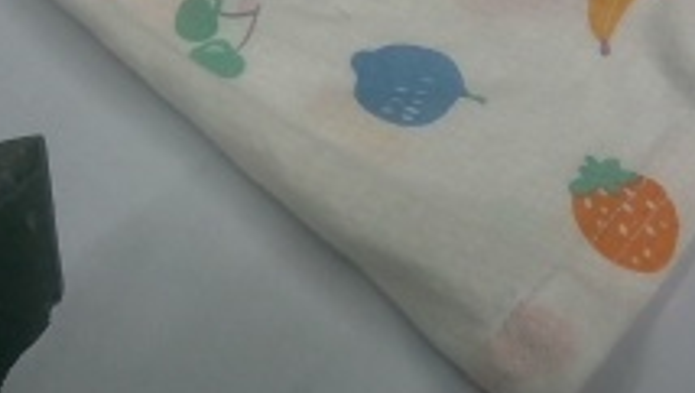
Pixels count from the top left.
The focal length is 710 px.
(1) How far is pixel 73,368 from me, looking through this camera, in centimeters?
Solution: 14 cm
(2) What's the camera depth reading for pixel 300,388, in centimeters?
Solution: 14 cm
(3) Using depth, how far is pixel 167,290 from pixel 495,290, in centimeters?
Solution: 7 cm
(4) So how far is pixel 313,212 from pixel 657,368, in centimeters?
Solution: 8 cm
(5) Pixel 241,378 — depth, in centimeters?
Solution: 14 cm
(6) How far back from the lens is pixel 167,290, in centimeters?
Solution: 15 cm
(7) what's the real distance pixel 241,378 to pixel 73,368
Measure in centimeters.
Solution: 3 cm
